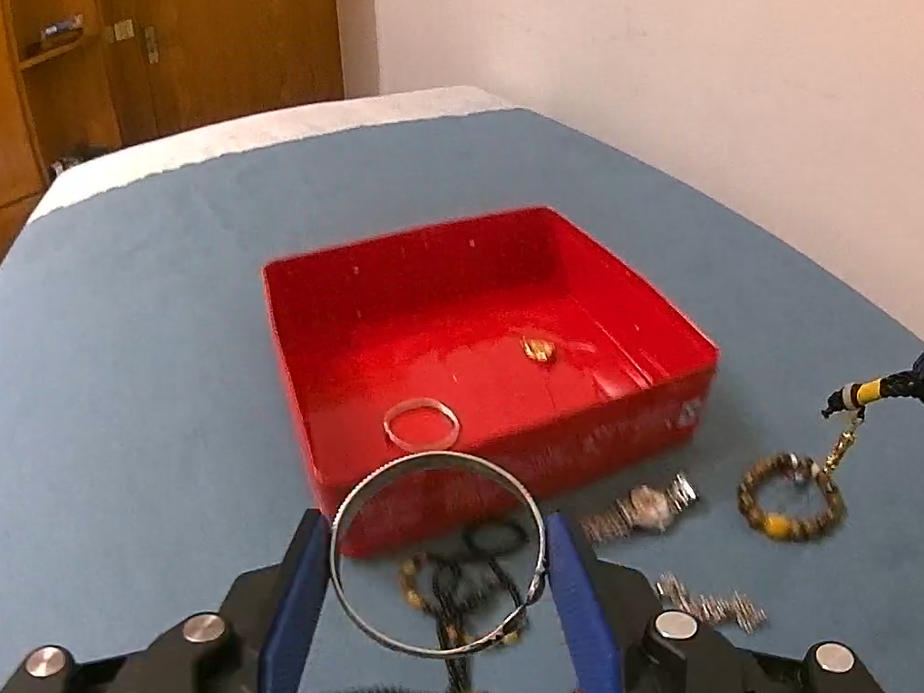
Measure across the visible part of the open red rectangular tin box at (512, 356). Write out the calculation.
Actual span ≈ 27.6 cm
Edges: (289, 401), (691, 321)
Span in pixels = √((691 - 289)² + (401 - 321)²) = 410 px
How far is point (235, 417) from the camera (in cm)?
36.6
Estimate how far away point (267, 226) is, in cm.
60.0
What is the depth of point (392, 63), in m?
1.777
